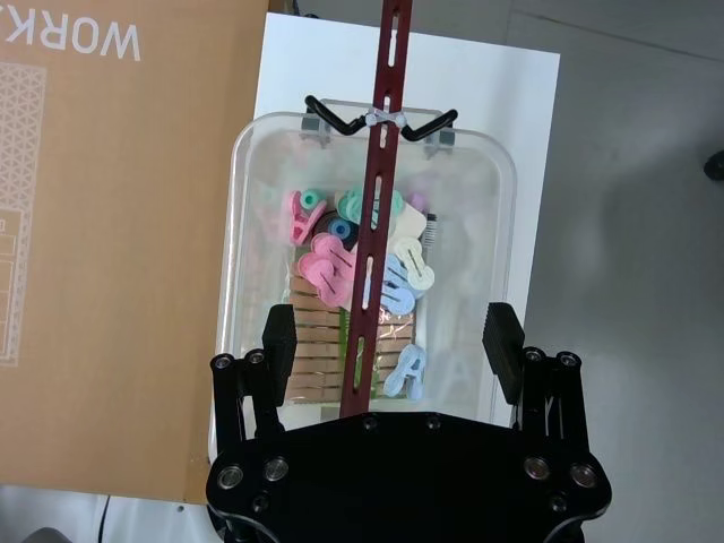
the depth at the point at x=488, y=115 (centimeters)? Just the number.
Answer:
44.8
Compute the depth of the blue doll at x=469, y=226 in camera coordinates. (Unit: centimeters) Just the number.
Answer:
not visible
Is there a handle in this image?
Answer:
yes
